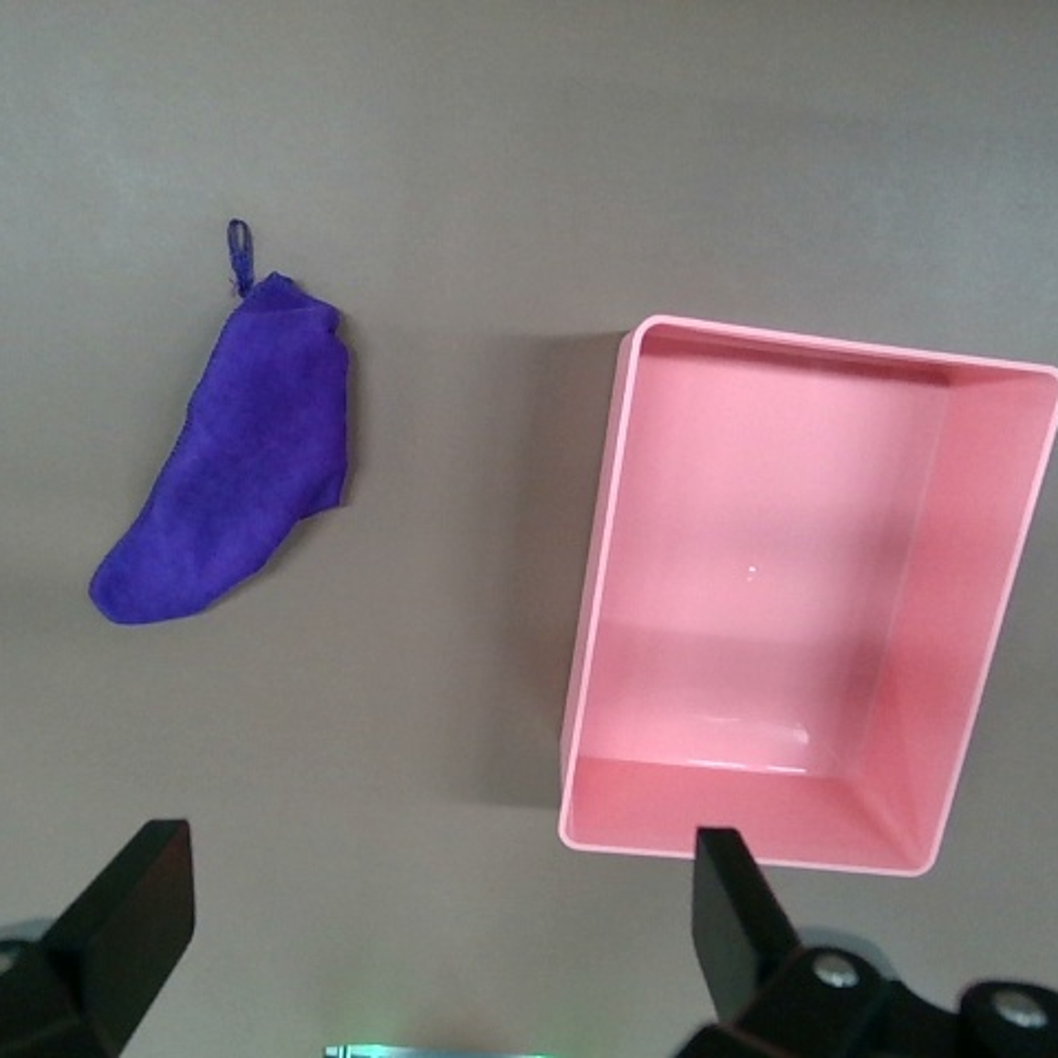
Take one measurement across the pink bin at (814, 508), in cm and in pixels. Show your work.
Physical span ≈ 24.2 cm
Opposite edges: (586, 573), (994, 634)
Span in pixels = √((994 - 586)² + (634 - 573)²) = 413 px
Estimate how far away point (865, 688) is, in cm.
61.0
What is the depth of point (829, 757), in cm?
62.4
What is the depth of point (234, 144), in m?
0.508
